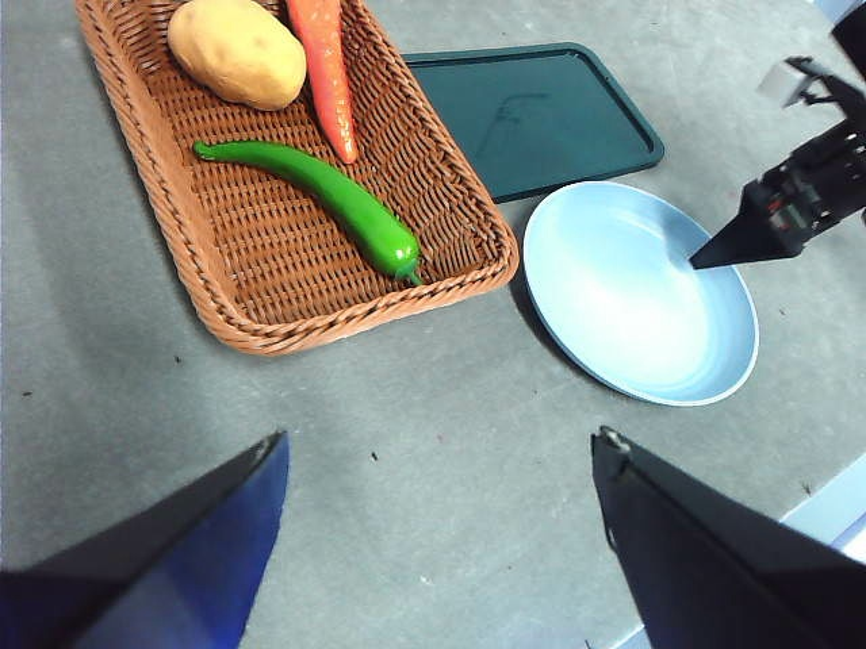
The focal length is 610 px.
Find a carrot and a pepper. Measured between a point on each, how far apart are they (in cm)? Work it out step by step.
Carrot: pixel (326, 69), depth: about 42.4 cm
Pepper: pixel (359, 212), depth: about 38.1 cm
Difference in the image plane: about 11.0 cm
Depth difference = 42.4 - 38.1 = 4.3 cm
Straight-line distance = sqrt(difference in the image plane^2 + depth difference^2) = sqrt(11.0^2 + 4.3^2) = 11.8 cm
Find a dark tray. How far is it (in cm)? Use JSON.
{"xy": [533, 115], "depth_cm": 55.0}
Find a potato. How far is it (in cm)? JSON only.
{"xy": [238, 53], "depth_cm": 38.8}
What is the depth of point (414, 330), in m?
0.401
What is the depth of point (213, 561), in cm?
9.5
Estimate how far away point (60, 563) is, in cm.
7.8
